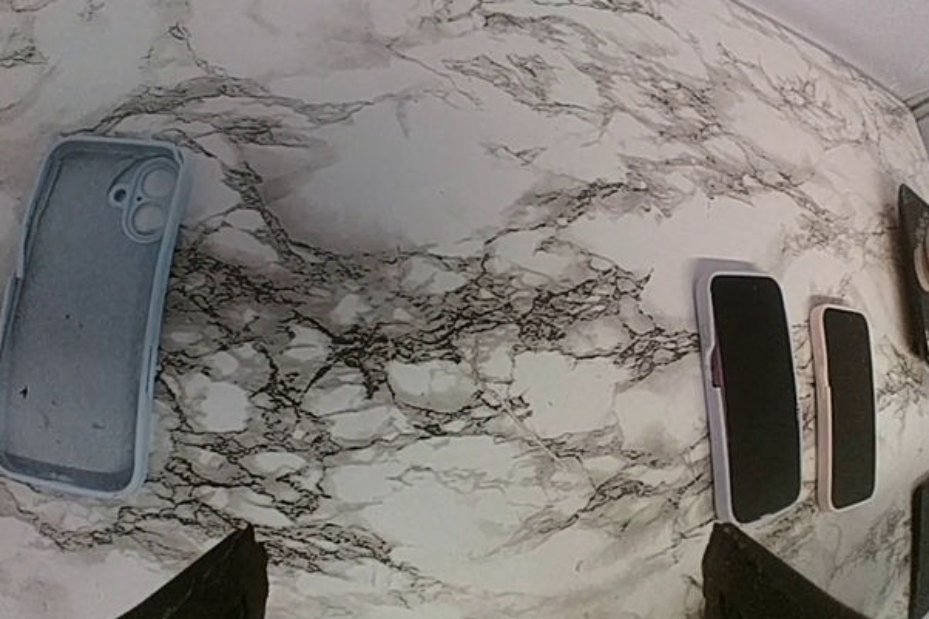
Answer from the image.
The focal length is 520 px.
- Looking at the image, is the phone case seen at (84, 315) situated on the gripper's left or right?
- Should be left.
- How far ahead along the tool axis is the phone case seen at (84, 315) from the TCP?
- Approx. 9.2 cm.
